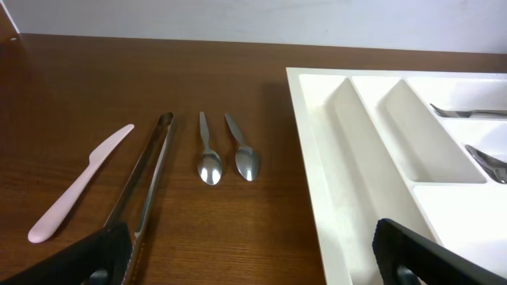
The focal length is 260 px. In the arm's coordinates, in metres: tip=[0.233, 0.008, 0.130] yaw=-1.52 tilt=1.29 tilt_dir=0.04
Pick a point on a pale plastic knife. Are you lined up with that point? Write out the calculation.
Pale plastic knife: pixel (44, 228)
Where the gripper would land if lowered straight down: below the picture
Gap right in the picture ≈ -0.191 m
Gap up in the picture ≈ 0.073 m
Picture right, in the arm's axes = (cos(yaw), sin(yaw)) = (cos(-1.52), sin(-1.52)) = (0.051, -0.999)
Picture up, in the arm's axes = (-sin(yaw), cos(yaw)) = (0.999, 0.051)
Move = gap right · picture right + gap up · picture up = -0.191 · (0.051, -0.999) + 0.073 · (0.999, 0.051) = (0.063, 0.195) m
Goal = tip + move = (0.233, 0.008) + (0.063, 0.195) = (0.296, 0.203) m
Distance to move = √(0.063² + 0.195²) = 0.205 m
Lined up (within 0.02 m)? 0.205 ≥ 0.02, so no
